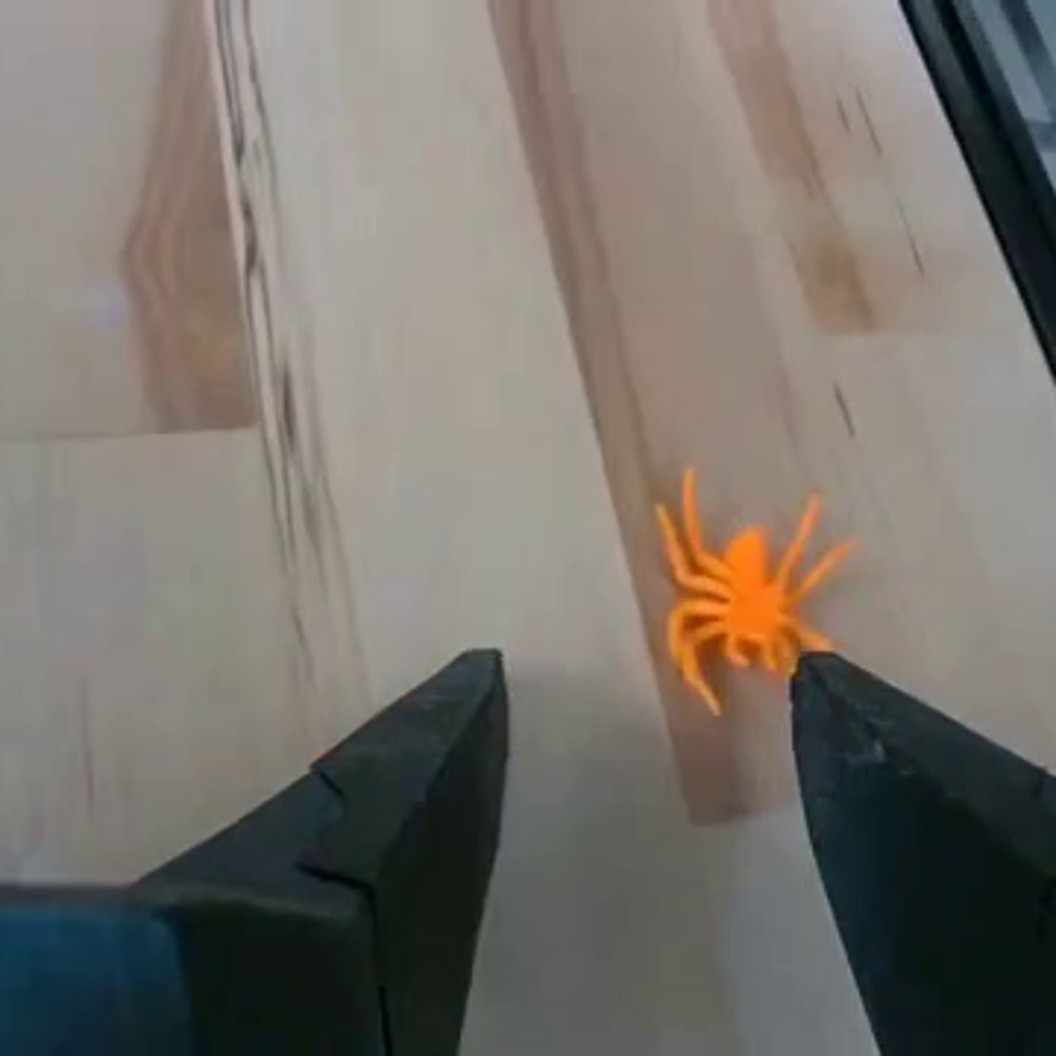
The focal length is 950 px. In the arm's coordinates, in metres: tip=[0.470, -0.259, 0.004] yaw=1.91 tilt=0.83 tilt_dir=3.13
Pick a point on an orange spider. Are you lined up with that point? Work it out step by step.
Orange spider: at (743, 599)
Going straight down, the gripper lands at: (628, 718)
Error right in the image ≈ 0.016 m
Error up in the image ≈ 0.016 m
Image right, in the arm's axes = (cos(yaw), sin(yaw)) = (cos(1.91), sin(1.91)) = (-0.333, 0.943)
Image up, in the arm's axes = (-sin(yaw), cos(yaw)) = (-0.943, -0.333)
Move = error right * image right + error up * image up = 0.016 * (-0.333, 0.943) + 0.016 * (-0.943, -0.333) = (-0.020, 0.010) m
New position = tip + move = (0.470, -0.259) + (-0.020, 0.010) = (0.450, -0.249) m
Length of the move = sqrt((-0.020)^2 + 0.010^2) = 0.022 m
Lined up (within 0.02 m)? 0.022 >= 0.02, so no
